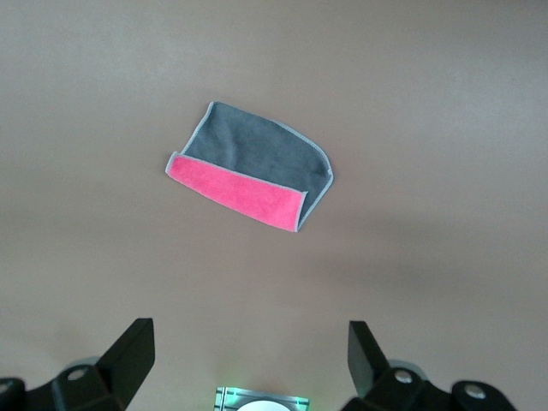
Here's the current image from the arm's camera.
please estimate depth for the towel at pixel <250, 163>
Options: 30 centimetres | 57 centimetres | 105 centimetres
57 centimetres
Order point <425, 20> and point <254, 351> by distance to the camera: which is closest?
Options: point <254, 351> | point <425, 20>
point <425, 20>
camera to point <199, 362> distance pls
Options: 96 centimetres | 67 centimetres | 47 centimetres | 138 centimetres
67 centimetres
